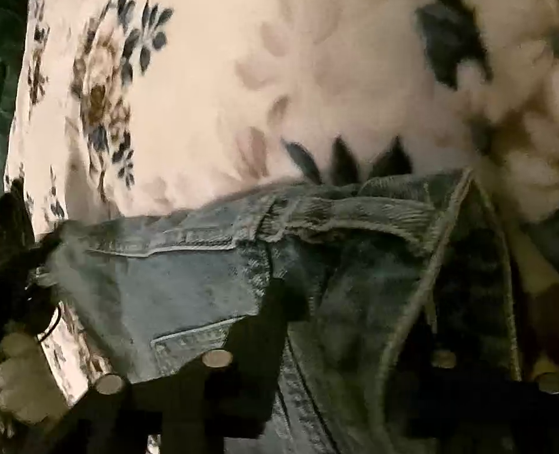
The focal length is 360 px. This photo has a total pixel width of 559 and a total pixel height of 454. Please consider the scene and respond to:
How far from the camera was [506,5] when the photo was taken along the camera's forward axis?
9.0 centimetres

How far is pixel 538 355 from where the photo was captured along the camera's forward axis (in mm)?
111

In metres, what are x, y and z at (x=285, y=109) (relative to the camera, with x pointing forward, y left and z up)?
(0.165, -0.002, 0.055)

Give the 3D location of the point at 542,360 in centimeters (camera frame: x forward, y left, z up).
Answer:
(11.0, -10.0, -5.5)

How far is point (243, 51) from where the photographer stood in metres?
0.18

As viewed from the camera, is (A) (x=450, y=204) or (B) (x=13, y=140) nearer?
(A) (x=450, y=204)

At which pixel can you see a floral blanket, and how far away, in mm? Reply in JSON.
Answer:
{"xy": [274, 2], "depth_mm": 159}

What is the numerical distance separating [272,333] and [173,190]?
0.17 m

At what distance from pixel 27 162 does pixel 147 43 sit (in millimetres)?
544

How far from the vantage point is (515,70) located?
9.4cm

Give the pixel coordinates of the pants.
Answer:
[213,269]

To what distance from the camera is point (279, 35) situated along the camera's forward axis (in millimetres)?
160

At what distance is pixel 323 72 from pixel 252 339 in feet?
0.37

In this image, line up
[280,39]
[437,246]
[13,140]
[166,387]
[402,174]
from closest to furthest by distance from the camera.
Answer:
[166,387] < [437,246] < [402,174] < [280,39] < [13,140]

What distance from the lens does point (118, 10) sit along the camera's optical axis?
27.5cm

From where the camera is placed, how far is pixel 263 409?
0.07 meters

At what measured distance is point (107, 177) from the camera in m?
0.31

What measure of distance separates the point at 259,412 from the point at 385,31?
136 mm

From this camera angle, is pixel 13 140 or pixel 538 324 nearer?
pixel 538 324
